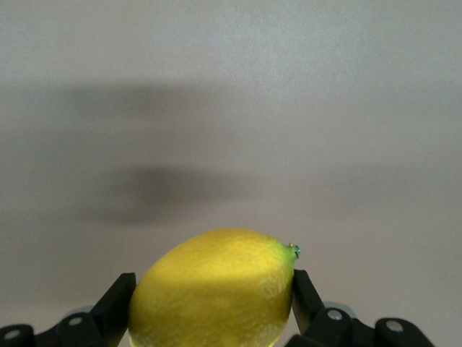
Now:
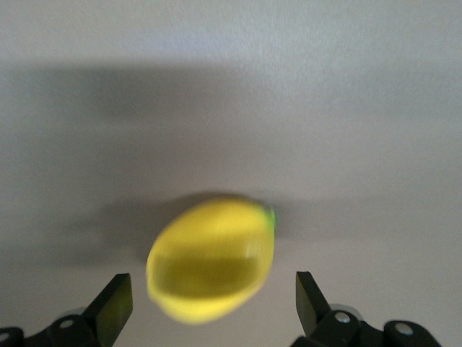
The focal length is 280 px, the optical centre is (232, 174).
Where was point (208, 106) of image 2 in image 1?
[264, 81]
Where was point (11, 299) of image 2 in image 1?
[128, 211]
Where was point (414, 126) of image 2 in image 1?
[393, 95]
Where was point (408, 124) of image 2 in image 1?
[389, 93]
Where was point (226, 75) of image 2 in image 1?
[276, 61]
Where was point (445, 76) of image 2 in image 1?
[411, 62]
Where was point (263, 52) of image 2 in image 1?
[298, 47]
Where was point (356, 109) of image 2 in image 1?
[355, 83]
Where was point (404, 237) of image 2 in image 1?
[389, 172]
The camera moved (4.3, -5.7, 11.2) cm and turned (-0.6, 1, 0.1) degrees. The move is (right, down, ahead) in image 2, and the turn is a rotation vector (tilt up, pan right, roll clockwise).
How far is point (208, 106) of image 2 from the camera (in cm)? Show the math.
In image 1: (264, 81)
Lens distortion: small
With the camera's turn undone = (264, 81) rotated by (0.6, -1, -0.1) degrees = (259, 78)
Disparity in x = 259 − 208 = 51 px
Pixels from centre = 259 − 232 = 27 px
Depth = (focal length × move right − pixels from centre × move ahead) / disparity = (280 × 4.3 − 27 × 11.2) / 51 = (1204 − 302.4) / 51 = 901.6 / 51 = 17.7 cm
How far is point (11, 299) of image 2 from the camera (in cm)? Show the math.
In image 1: (128, 211)
Lens distortion: small
With the camera's turn undone = (128, 211) rotated by (0.6, -1, -0.1) degrees = (123, 208)
Disparity in x = 123 − 11 = 112 px
Pixels from centre = 123 − 232 = -109 px
Depth = (focal length × move right − pixels from centre × move ahead) / disparity = (280 × 4.3 − (-109) × 11.2) / 112 = (1204 − (-1220.8)) / 112 = 2424.8 / 112 = 21.7 cm
